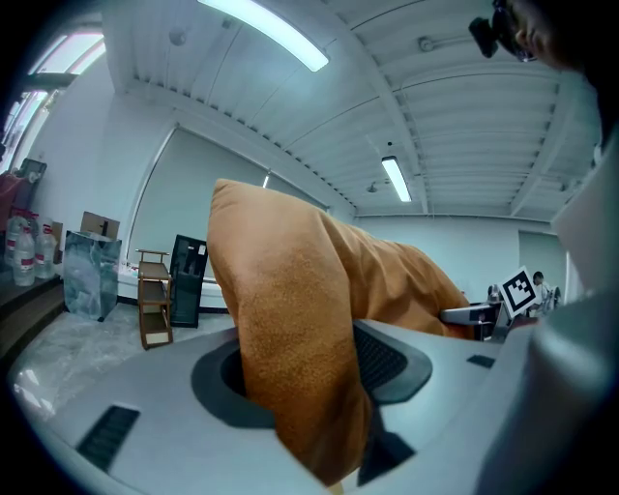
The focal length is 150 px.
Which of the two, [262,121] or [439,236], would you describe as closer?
[262,121]

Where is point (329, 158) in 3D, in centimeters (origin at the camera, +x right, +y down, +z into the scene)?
(34.9, -161.8, 232.0)

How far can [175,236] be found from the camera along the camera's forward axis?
1.635 meters

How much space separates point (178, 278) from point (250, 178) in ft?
6.291

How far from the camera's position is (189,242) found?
1.314 metres

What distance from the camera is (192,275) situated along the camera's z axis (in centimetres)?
135.7

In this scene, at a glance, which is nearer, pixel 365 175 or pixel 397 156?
pixel 397 156

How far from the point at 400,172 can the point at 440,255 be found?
2129 millimetres

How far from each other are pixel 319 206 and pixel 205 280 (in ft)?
9.409

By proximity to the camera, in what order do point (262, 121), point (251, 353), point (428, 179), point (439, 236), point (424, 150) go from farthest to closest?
point (439, 236)
point (428, 179)
point (262, 121)
point (424, 150)
point (251, 353)

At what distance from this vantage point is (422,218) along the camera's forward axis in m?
2.919

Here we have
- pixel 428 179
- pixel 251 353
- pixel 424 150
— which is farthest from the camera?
pixel 428 179

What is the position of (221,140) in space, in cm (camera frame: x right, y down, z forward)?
(-138.2, -172.3, 178.3)

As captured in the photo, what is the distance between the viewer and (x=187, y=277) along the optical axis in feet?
4.304

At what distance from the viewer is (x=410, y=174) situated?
81.25 inches

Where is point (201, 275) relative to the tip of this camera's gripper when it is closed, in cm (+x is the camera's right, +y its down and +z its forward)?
(-122.7, 23.8, 131.0)

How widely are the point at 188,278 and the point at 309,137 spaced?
2515 millimetres

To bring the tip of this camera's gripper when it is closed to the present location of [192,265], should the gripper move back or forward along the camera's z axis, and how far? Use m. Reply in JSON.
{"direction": "forward", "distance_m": 1.243}

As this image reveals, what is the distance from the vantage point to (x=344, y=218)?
3.922 meters

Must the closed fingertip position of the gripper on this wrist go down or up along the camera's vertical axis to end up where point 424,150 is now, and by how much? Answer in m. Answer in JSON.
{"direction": "up", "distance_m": 1.435}

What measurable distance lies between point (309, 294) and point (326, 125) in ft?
7.597

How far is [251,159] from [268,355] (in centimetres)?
285.5

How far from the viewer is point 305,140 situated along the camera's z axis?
78.88 inches

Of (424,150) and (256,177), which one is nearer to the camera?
(424,150)

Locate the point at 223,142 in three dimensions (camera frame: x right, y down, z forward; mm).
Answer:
(-1360, -1702, 1815)

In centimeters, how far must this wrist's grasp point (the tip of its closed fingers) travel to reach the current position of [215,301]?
240.7

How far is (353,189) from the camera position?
10.488 feet
